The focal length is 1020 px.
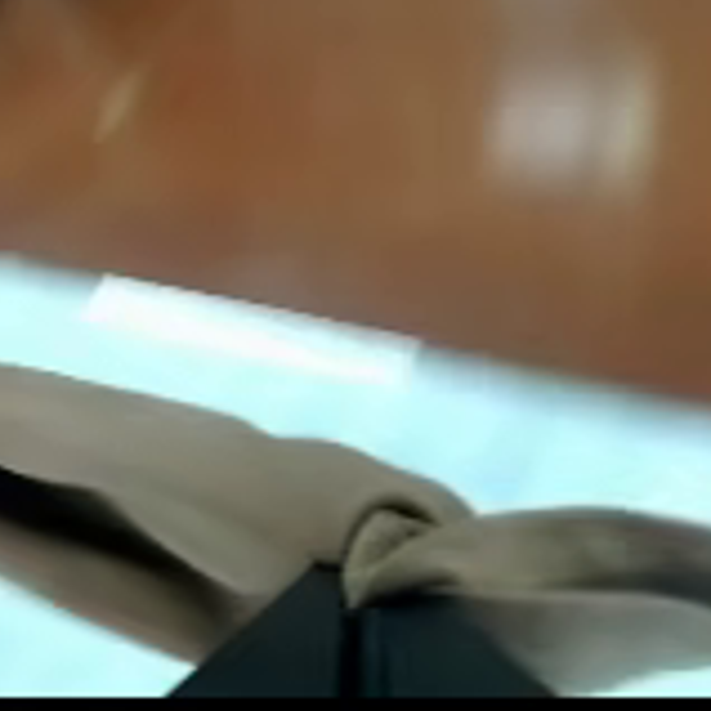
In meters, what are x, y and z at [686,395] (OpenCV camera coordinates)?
(0.234, 0.029, 0.728)

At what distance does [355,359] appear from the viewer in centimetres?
80.5

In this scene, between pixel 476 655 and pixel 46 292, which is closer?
pixel 476 655

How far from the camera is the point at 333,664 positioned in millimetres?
138

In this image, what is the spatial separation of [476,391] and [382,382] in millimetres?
74

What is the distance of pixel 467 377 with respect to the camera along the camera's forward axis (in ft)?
2.525

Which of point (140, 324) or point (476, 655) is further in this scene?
point (140, 324)

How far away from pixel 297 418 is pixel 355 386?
0.166 feet

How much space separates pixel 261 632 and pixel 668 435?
58.6 centimetres

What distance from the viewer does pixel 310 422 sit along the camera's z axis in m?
0.778

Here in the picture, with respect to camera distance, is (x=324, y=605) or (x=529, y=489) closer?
(x=324, y=605)

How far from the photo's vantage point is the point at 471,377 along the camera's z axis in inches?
30.31

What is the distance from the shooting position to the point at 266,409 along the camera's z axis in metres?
0.798

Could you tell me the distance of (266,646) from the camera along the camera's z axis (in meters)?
0.146

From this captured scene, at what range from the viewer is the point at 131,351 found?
87.3 centimetres

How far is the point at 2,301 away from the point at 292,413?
13.34 inches

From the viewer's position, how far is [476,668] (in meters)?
0.137

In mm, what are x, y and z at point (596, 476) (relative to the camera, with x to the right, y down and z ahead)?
(163, 81, 690)

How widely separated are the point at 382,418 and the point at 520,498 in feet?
0.409

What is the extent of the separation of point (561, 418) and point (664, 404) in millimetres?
72

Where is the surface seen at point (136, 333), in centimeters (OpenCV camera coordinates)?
(-18.9, -1.9, 88.5)
